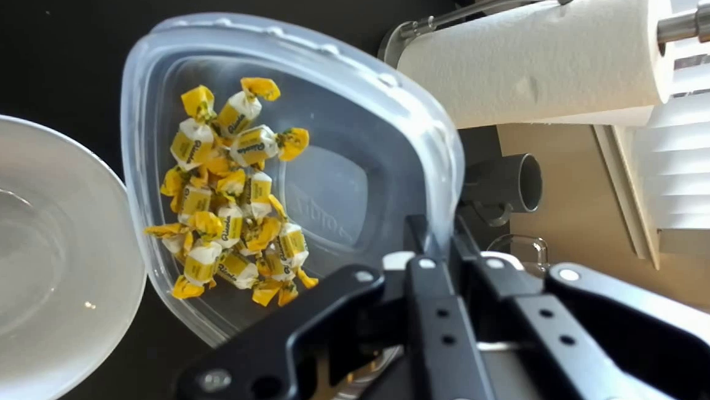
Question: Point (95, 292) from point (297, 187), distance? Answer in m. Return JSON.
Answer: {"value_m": 0.194}

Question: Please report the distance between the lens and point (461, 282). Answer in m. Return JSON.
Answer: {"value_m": 0.142}

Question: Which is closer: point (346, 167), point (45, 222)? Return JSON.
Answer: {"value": "point (346, 167)"}

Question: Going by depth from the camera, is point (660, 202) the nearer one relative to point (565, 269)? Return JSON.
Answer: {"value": false}

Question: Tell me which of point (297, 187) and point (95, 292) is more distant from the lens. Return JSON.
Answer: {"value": "point (95, 292)"}

